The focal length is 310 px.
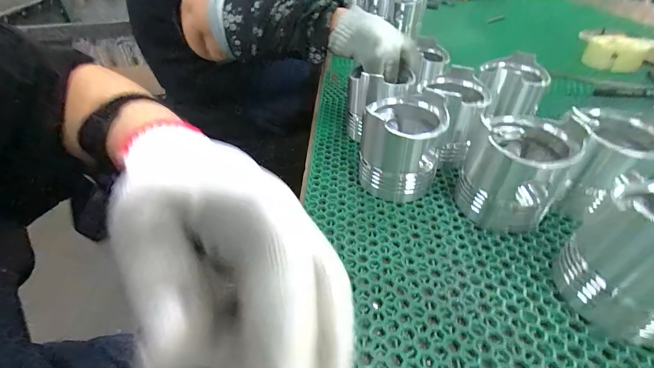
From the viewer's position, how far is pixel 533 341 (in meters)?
0.22

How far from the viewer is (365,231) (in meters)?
0.30

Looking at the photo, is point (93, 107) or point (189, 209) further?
point (93, 107)

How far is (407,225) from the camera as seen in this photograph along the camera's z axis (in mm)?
308

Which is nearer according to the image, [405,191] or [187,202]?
[187,202]

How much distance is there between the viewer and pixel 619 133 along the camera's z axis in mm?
296

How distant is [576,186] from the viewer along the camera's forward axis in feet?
0.99

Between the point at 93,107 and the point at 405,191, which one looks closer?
the point at 93,107

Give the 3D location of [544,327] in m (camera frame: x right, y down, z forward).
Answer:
(0.162, 0.106, 0.227)

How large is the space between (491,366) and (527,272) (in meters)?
0.09

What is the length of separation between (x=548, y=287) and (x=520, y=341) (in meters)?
0.06

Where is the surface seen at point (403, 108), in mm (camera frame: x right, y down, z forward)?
(84, -84, 339)

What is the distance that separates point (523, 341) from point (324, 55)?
15.93 inches

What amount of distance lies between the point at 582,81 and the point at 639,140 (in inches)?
15.60

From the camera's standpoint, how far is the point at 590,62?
660mm

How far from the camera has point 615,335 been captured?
0.723 feet

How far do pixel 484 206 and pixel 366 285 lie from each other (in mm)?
146

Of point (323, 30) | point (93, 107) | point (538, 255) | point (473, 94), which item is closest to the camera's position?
point (93, 107)

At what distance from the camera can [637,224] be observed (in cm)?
20.1

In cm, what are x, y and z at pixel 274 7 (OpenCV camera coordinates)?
(-7.3, -24.7, 43.0)

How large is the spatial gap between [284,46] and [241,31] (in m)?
0.07

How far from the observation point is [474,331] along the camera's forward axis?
0.23m

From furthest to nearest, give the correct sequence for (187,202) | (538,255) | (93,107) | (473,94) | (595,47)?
(595,47), (473,94), (538,255), (93,107), (187,202)
